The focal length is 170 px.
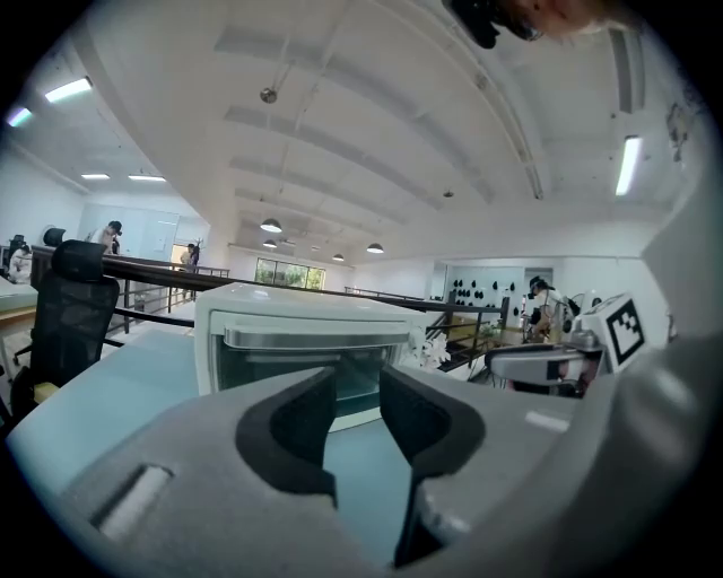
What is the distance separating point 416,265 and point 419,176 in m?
2.93

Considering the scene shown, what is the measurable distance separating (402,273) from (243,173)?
538.0cm

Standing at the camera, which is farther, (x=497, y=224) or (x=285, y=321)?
(x=497, y=224)

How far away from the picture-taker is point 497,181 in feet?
8.43

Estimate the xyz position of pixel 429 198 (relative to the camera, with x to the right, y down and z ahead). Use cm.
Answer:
(173.8, -215.6, 384.0)

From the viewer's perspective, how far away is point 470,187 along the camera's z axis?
10.200ft

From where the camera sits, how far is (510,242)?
117.86 inches

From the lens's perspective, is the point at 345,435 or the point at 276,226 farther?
the point at 276,226

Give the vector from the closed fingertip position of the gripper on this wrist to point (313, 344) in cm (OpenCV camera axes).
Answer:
(-6.8, 2.4, 9.3)

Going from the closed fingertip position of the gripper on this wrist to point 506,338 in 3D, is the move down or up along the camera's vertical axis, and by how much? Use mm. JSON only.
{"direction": "down", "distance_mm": 542}

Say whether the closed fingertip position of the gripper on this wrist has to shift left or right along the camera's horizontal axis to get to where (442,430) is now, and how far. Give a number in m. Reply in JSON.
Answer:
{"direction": "right", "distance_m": 0.024}

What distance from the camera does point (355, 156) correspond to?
2.89 metres

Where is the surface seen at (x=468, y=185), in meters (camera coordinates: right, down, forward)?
(2.358, -2.154, 3.059)

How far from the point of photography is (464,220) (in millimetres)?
3934

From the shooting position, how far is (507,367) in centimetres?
13.6

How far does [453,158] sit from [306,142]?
2.69 meters

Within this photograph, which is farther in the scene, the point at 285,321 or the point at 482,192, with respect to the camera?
the point at 482,192

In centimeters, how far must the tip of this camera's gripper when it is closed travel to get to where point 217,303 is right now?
19.8

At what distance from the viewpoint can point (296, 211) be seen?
4532 mm

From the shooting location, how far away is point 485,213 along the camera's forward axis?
11.369ft

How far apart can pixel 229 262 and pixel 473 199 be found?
7226 millimetres

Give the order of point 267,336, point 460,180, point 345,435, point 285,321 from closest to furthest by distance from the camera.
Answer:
point 267,336 → point 285,321 → point 345,435 → point 460,180

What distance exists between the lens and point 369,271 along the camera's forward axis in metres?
6.04

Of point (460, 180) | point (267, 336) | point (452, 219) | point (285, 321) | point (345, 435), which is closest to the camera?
point (267, 336)

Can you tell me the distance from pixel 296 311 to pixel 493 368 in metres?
0.25

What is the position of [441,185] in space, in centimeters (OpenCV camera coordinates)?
(181.3, -221.4, 331.4)

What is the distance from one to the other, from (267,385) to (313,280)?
5.80 m
